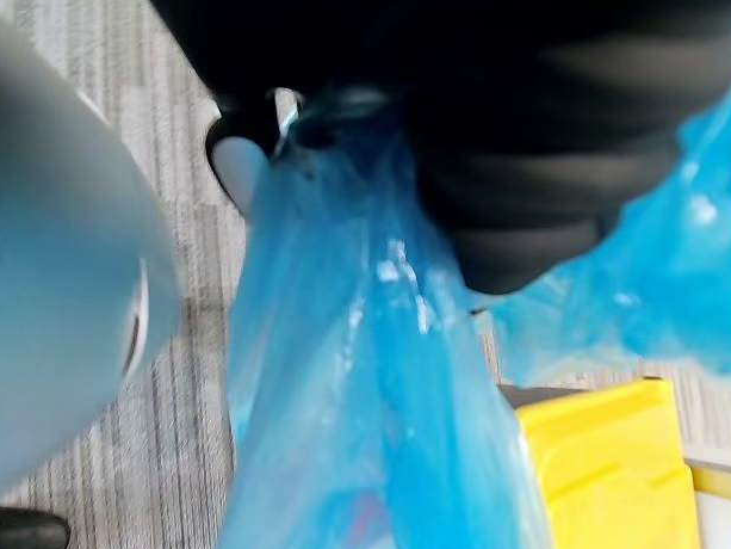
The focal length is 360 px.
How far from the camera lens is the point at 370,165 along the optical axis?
0.07m

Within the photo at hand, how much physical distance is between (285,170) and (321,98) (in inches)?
0.81

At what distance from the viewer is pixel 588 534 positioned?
30.6 centimetres

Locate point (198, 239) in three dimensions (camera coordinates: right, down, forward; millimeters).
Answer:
(-263, -55, 573)

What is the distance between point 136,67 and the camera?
56.4 cm

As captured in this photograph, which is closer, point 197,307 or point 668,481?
point 668,481

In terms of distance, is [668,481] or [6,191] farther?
[668,481]

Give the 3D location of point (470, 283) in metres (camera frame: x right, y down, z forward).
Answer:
(0.021, 0.002, 0.072)

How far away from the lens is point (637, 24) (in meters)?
0.04

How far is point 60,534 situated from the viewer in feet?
1.46

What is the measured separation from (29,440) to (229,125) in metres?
0.19

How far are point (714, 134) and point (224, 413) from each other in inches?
24.41

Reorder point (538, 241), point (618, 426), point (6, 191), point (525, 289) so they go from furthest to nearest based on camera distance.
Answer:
point (618, 426) → point (6, 191) → point (525, 289) → point (538, 241)

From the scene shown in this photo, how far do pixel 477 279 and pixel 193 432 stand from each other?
0.59 m

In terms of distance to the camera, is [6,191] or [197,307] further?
[197,307]

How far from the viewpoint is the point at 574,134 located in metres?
0.05

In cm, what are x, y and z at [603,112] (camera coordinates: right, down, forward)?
(3.0, -2.1, 4.6)

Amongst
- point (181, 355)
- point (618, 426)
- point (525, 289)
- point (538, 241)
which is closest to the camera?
point (538, 241)

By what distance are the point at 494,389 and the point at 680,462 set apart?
51.2 centimetres

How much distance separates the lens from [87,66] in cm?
53.2

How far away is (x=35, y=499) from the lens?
17.49 inches

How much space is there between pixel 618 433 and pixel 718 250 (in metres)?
0.38

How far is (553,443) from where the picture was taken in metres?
0.32
